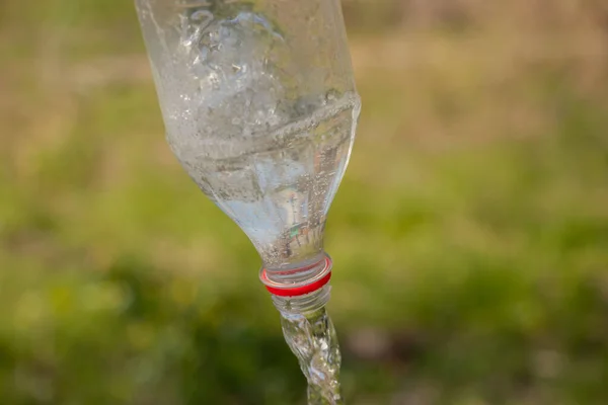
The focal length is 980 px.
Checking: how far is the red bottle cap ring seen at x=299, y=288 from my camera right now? 43.8 cm.
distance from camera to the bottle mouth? 44.0 cm.
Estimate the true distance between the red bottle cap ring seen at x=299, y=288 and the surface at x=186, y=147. 8.0 cm.
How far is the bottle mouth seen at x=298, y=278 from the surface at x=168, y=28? 12.6 cm.
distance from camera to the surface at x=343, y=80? 44.6 cm.
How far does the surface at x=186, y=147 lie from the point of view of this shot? 44.0 cm.
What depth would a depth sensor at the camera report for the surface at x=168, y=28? 43.9 cm.
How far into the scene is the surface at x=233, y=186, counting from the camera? 44.0 cm.
